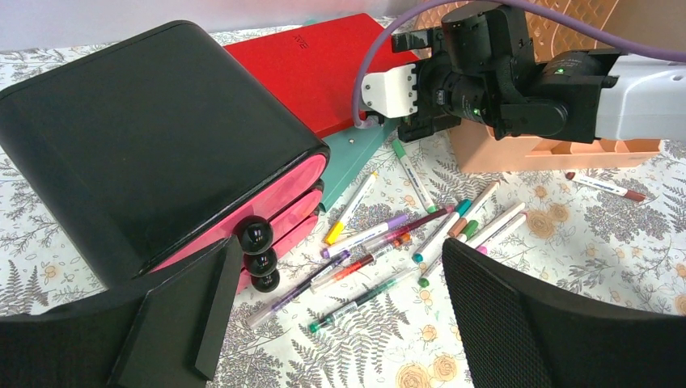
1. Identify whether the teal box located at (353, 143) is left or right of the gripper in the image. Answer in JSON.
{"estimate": "right"}
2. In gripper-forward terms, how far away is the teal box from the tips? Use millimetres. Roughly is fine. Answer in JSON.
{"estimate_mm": 295}
